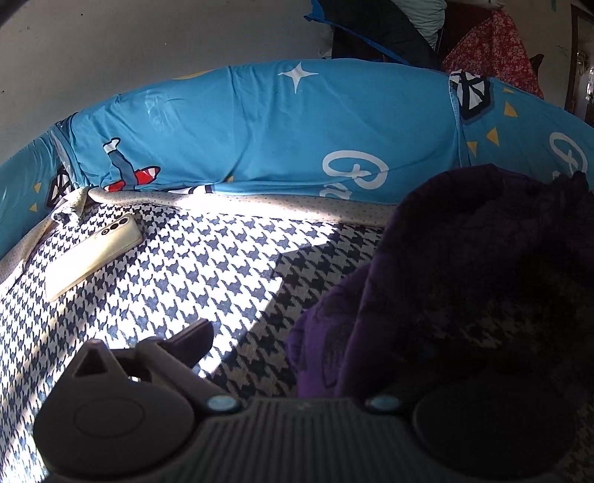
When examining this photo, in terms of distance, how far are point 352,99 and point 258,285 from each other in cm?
22.4

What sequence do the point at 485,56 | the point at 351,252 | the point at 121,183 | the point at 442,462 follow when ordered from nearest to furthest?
the point at 442,462, the point at 351,252, the point at 121,183, the point at 485,56

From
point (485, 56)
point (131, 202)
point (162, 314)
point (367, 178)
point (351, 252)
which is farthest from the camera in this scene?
point (485, 56)

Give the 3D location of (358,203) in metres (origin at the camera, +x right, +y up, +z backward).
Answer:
(0.063, 0.060, -0.307)

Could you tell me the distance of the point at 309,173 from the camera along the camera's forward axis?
1.060ft

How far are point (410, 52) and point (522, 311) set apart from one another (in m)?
1.05

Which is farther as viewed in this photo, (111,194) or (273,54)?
(273,54)

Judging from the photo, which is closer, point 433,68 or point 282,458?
point 282,458

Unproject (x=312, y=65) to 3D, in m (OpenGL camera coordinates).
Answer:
(0.011, 0.227, -0.274)

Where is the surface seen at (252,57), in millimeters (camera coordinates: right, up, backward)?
(-199, 777, -869)

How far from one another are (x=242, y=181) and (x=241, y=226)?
71mm

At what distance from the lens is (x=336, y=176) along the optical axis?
31.5 cm

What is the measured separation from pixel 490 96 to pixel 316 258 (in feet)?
0.91

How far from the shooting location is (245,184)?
0.34 m

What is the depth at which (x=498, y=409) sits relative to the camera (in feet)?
0.15

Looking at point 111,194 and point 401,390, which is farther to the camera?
point 111,194

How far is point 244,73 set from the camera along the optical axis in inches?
11.37

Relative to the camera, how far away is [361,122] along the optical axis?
0.915ft

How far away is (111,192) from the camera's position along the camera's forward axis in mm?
380

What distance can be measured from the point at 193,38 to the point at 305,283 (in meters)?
0.90

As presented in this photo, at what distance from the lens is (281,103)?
0.29 metres

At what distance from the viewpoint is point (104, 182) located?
0.40 metres

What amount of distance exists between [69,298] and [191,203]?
0.20 m
